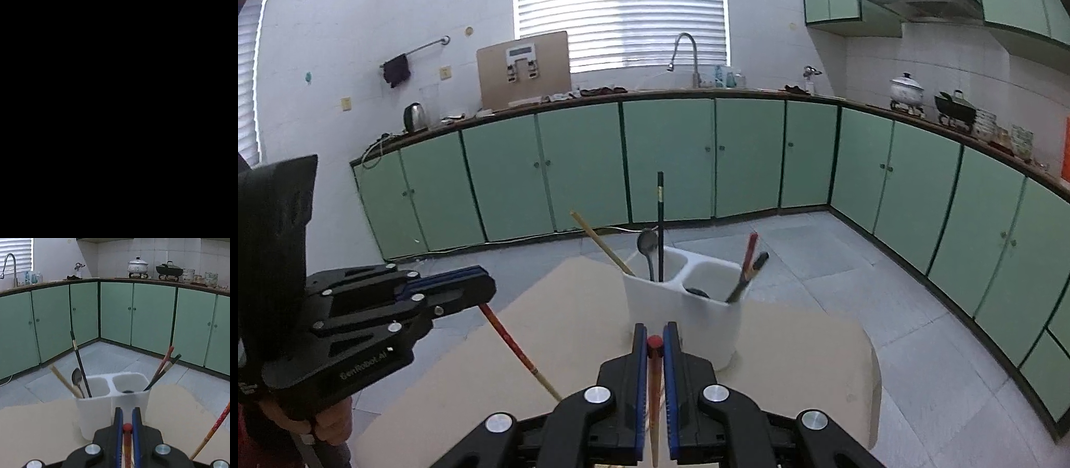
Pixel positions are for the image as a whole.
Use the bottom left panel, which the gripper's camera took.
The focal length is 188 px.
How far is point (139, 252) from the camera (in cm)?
208.0
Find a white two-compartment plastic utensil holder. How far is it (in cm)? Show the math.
Location: (95, 412)
Endpoints: (77, 408), (148, 401)
Size in pixels = √((148 - 77)² + (408 - 401)²) = 71 px
True size ≈ 13.3 cm
Distance = focal length × true size / size in pixels = 188 × 13.3 / 71 = 35.2 cm
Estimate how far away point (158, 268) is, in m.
1.69
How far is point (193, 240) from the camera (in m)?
1.64
